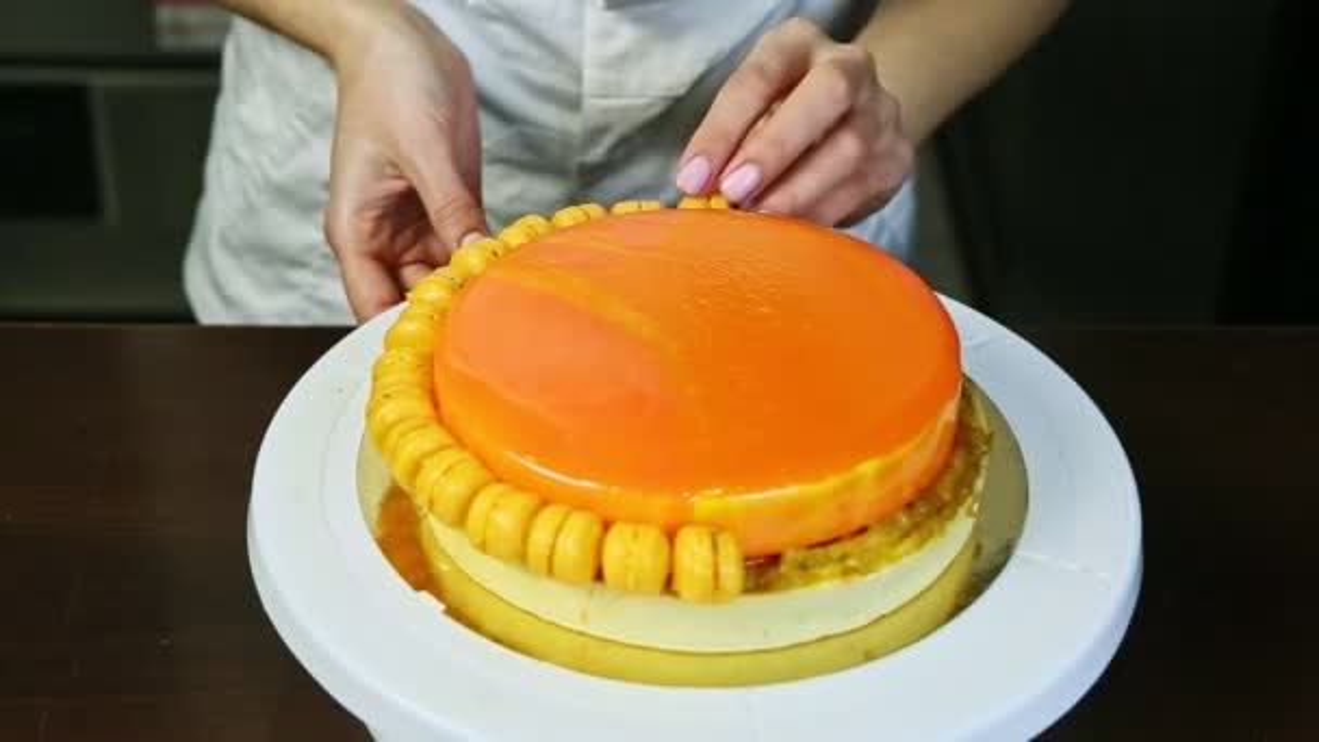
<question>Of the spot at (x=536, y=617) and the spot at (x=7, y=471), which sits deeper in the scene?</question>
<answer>the spot at (x=7, y=471)</answer>
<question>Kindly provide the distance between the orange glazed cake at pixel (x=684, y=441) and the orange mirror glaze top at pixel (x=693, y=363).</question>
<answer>approx. 32mm</answer>
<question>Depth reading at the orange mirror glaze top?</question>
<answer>approx. 803mm</answer>
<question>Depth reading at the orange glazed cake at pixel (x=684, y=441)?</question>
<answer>approx. 782mm</answer>
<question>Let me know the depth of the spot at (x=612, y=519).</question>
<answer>approx. 781mm</answer>
